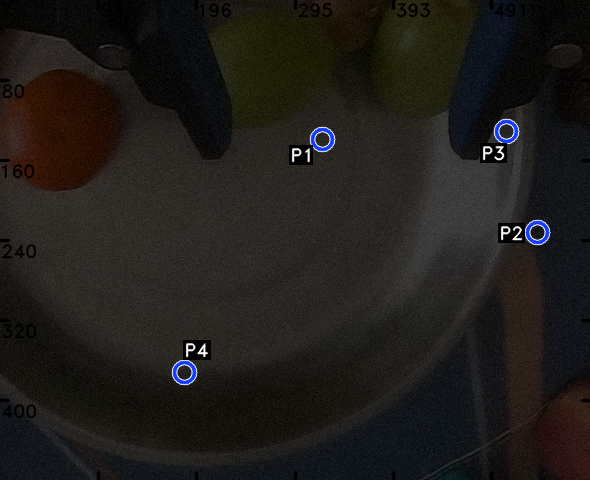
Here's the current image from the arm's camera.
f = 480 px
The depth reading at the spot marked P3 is 17.3 cm.
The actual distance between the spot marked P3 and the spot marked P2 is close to 7.2 cm.
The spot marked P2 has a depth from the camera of 21.9 cm.
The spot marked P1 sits 18.6 cm from the camera.
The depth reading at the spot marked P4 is 19.4 cm.
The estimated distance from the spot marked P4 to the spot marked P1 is 11.1 cm.
